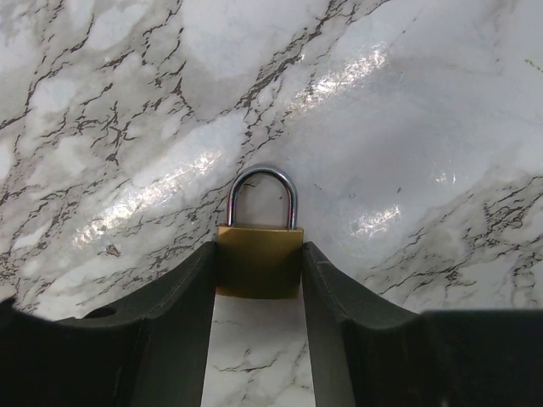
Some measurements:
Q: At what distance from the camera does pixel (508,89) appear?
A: 14.0 cm
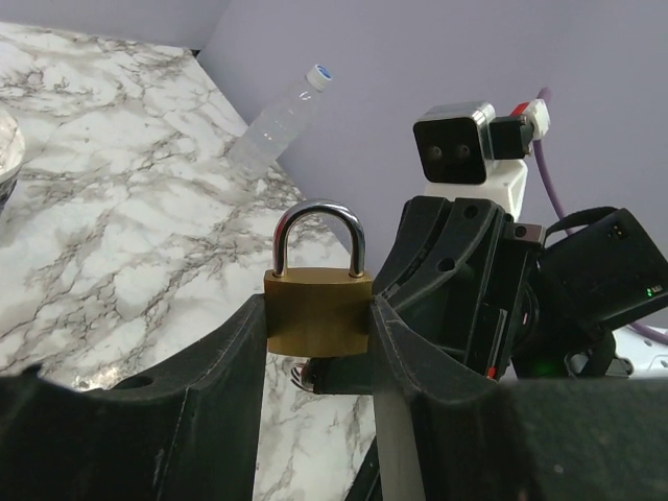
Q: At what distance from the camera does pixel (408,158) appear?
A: 70.2 cm
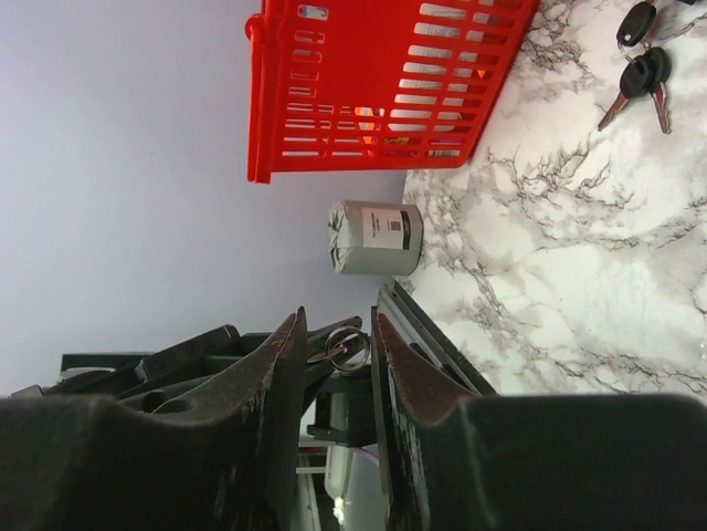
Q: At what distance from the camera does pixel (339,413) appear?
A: 45.9 cm
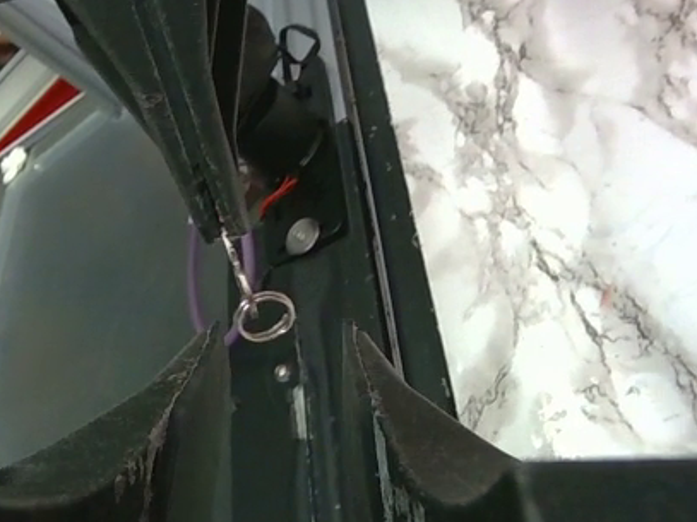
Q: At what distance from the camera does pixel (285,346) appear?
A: 45.2 cm
